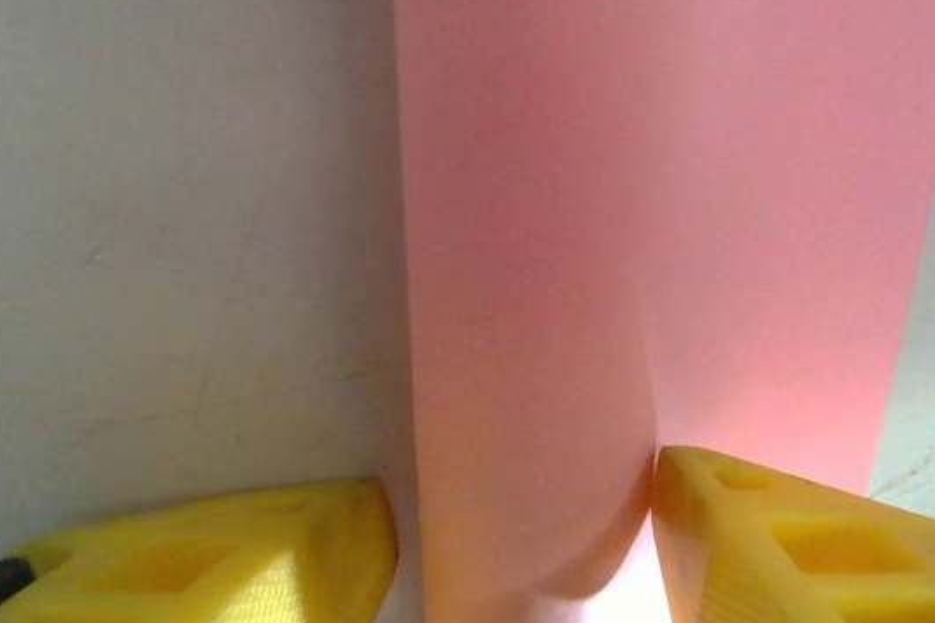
- Are you pointing at the pink paper seen at (681,25) closely enough that the miss is under 0.04m?
- no
- The pink paper seen at (681,25): how far in front of the fingers, along the direction the hand points?
- Approx. 0.010m.
